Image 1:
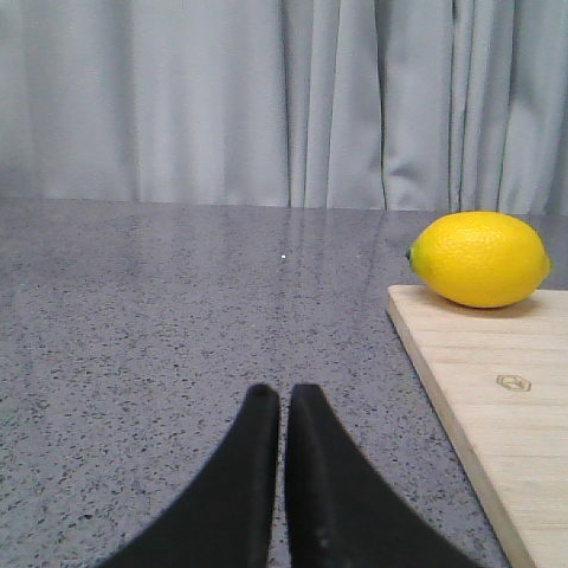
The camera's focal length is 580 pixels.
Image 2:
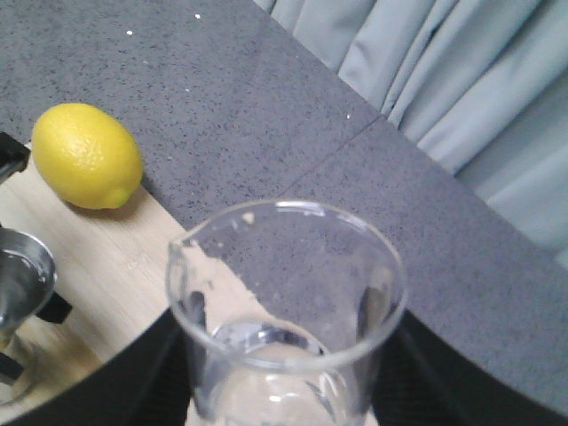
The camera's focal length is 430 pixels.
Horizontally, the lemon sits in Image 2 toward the left.
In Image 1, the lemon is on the right.
